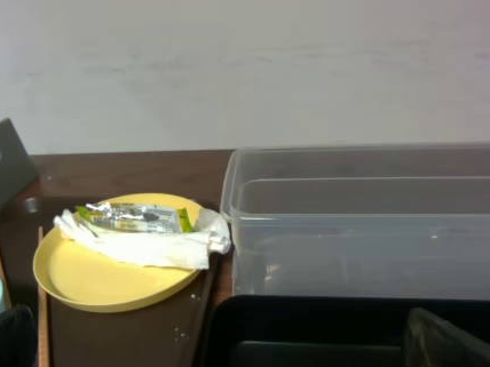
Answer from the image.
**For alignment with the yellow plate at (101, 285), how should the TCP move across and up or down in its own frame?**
The alignment correction needed for the yellow plate at (101, 285) in the end effector's frame is 4.3 inches to the left and 5.8 inches down.

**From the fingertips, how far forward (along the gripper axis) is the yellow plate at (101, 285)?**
Close to 8.7 inches.

